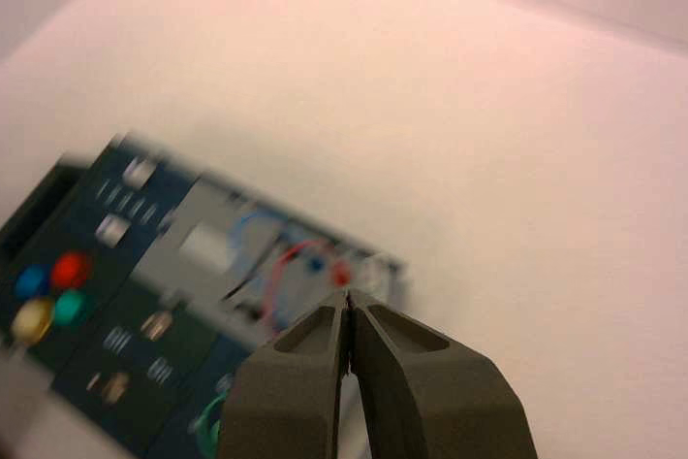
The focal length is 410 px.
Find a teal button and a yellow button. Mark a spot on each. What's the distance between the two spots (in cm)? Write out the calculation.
Teal button: pixel (70, 307), depth ≈ 33.0 cm
Yellow button: pixel (32, 321), depth ≈ 33.1 cm
Gap across the image ≈ 3.4 cm
Depth gap = 33.1 − 33.0 = 0.1 cm
Straight-line distance = √(gap across the image² + depth gap²) = √(3.4² + 0.1²) = 3.4 cm
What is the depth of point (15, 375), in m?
0.42
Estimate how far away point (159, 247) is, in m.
0.35
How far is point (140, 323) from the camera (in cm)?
32.6
